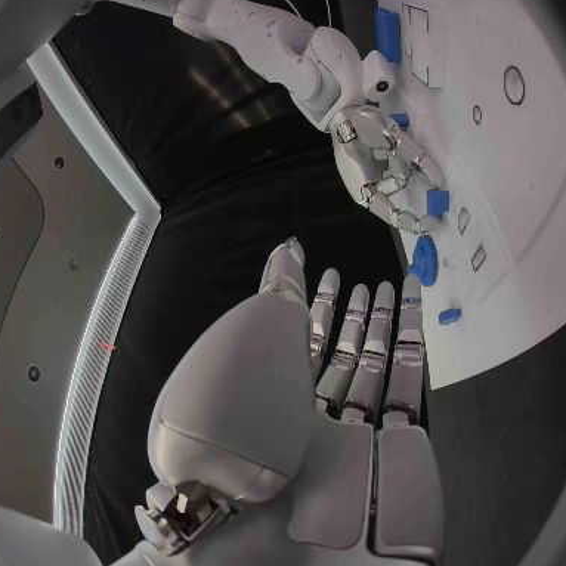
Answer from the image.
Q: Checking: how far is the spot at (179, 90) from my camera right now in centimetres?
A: 89.8
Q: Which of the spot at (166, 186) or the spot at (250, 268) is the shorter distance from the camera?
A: spot at (250, 268)
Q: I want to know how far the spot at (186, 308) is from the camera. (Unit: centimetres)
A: 86.6
